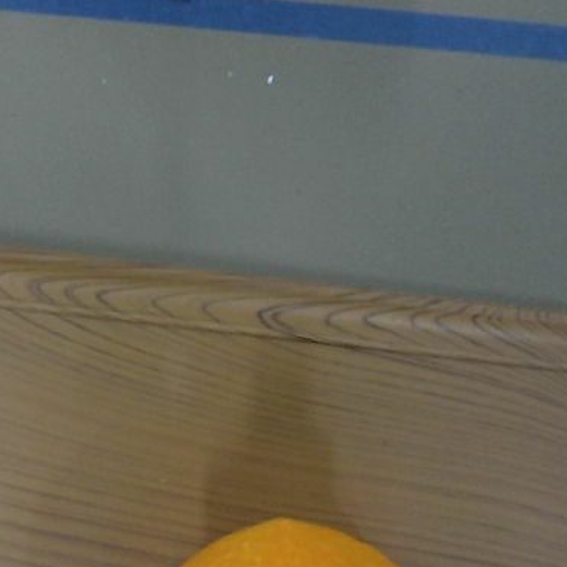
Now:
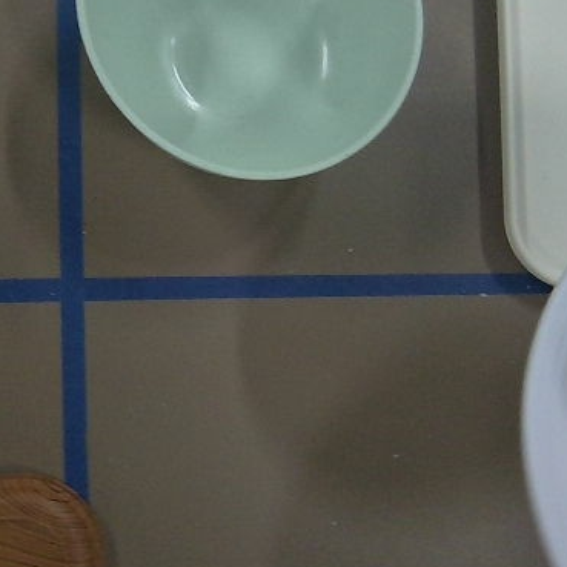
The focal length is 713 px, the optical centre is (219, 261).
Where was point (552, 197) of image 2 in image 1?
out of view
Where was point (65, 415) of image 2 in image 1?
out of view
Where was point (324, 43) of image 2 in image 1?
out of view
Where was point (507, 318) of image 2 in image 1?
out of view
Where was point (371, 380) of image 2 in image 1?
out of view
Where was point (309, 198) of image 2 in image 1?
out of view
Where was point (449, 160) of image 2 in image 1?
out of view
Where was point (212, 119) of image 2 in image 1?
out of view
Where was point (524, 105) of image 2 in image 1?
out of view
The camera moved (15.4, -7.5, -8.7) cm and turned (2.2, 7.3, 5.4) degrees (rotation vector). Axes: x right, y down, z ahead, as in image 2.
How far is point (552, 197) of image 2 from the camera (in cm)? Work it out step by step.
Match in image 1: out of view, so can't triangulate
Depth by eye ~ 34.3 cm
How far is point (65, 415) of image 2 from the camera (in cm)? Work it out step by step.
Match in image 1: out of view, so can't triangulate
Depth by eye ~ 30.4 cm
